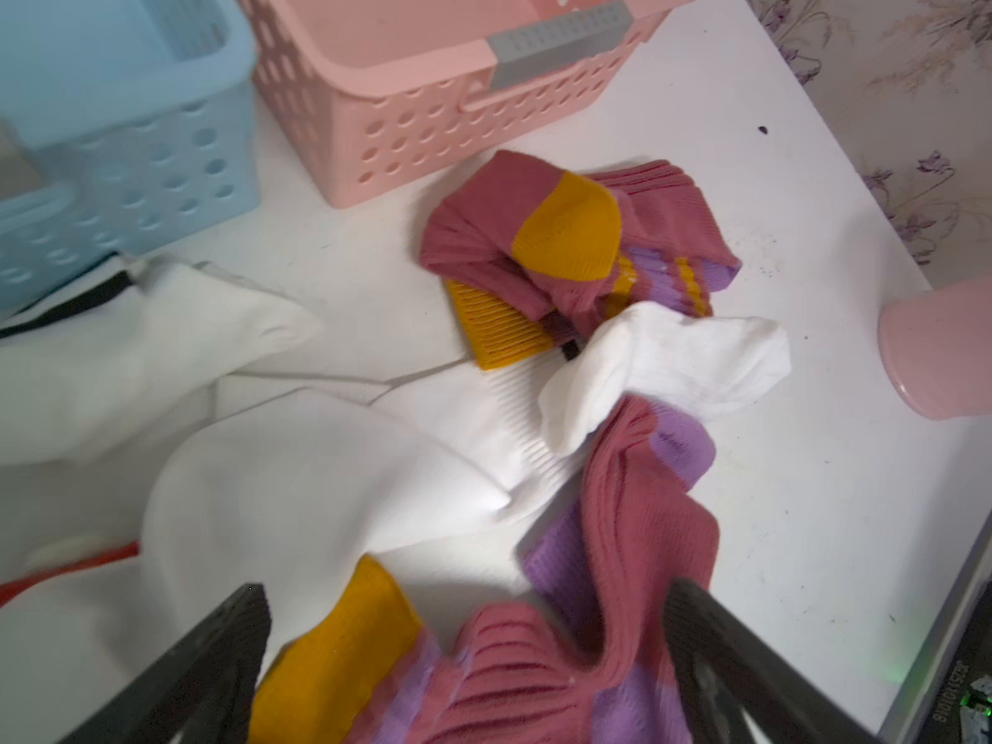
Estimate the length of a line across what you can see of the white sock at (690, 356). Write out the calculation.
True size ≈ 11.9 cm
Opposite edges: (540, 393), (785, 334)
Size in the image = √((785 - 540)² + (393 - 334)²) = 252 px
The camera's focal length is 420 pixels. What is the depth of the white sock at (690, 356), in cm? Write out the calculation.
Distance from the camera = focal length × true size / size in the image = 420 × 11.9 / 252 = 19.8 cm
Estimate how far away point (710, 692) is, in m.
0.081
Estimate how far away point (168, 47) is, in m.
0.198
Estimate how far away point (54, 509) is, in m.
0.151
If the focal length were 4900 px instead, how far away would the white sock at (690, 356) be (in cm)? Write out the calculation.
Distance from the camera = focal length × true size / size in the image = 4900 × 11.9 / 252 = 231.4 cm
